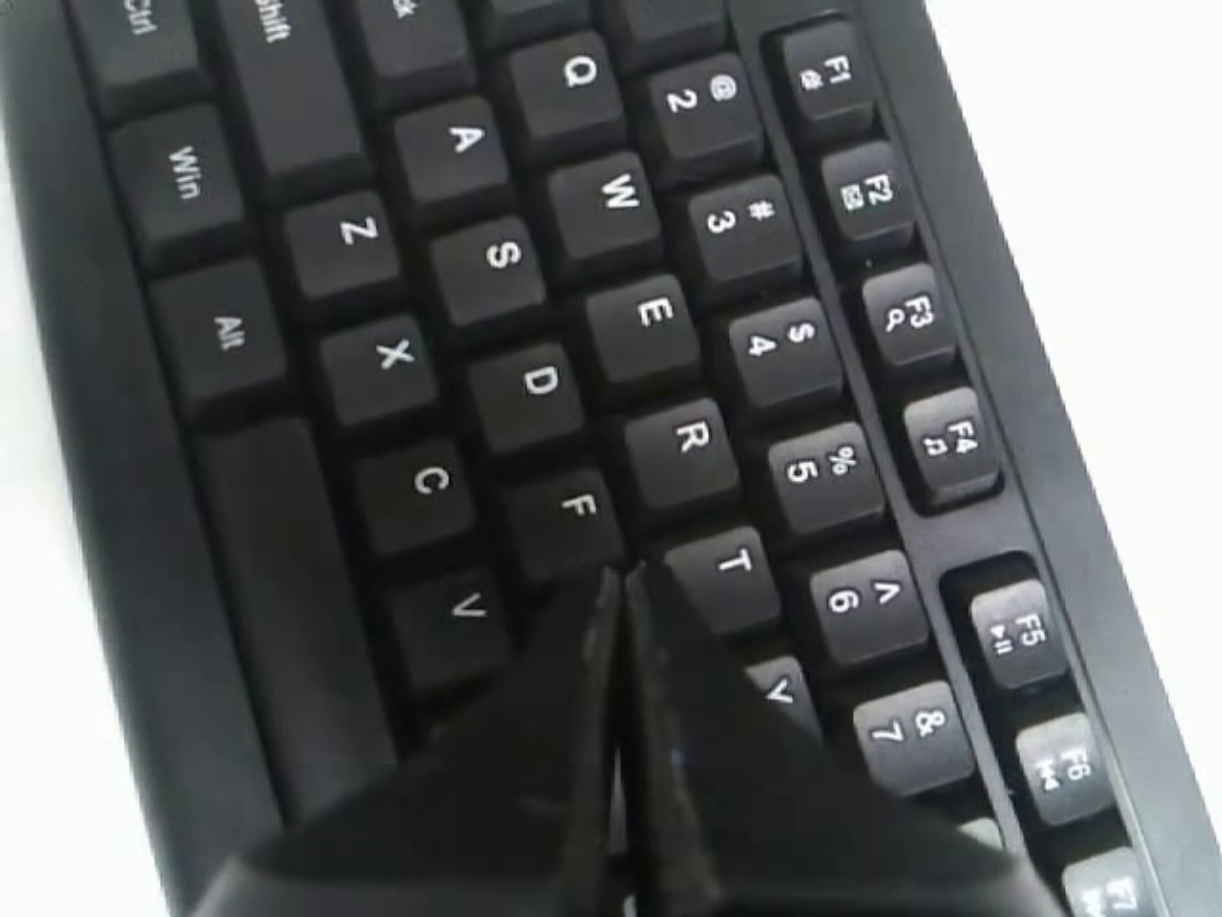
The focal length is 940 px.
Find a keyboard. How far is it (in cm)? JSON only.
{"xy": [342, 249], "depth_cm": 13.5}
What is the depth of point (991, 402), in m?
0.138
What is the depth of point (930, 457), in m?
0.135
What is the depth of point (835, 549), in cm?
13.5
